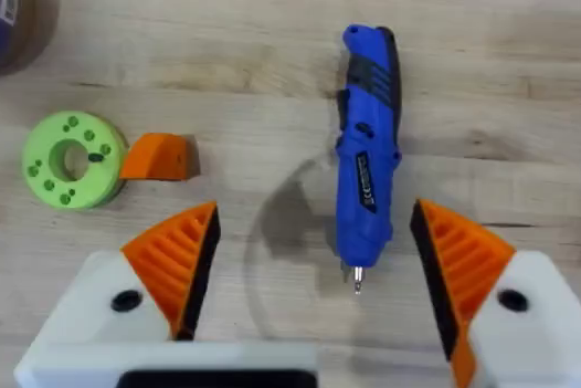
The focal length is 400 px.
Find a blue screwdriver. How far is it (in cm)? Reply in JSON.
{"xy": [369, 95], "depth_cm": 33.1}
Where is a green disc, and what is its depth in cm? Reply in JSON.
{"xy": [75, 132], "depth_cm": 35.6}
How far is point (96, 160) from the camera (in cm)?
35.2
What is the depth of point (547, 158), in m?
0.36
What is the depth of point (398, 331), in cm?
37.2
